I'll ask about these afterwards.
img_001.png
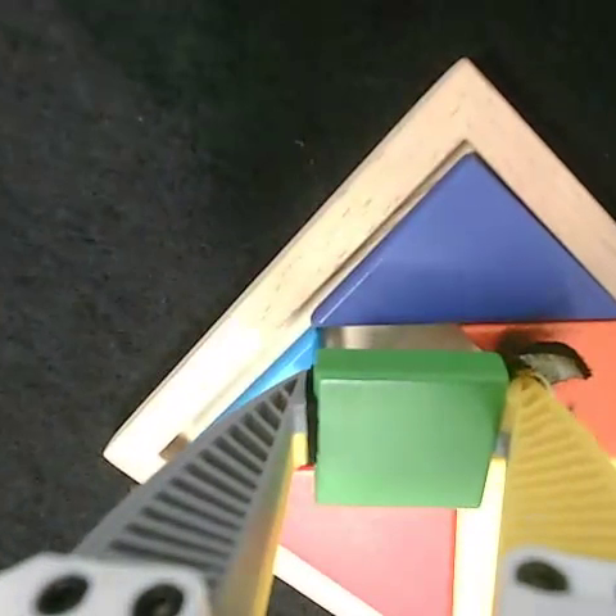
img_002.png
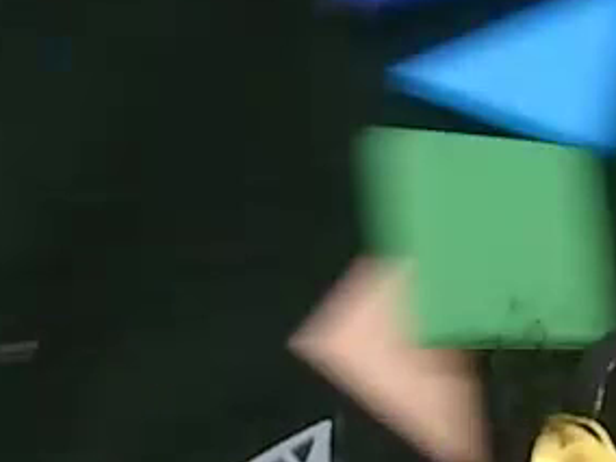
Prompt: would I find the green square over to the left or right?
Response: Right.

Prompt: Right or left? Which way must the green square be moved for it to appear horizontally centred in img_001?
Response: Left.

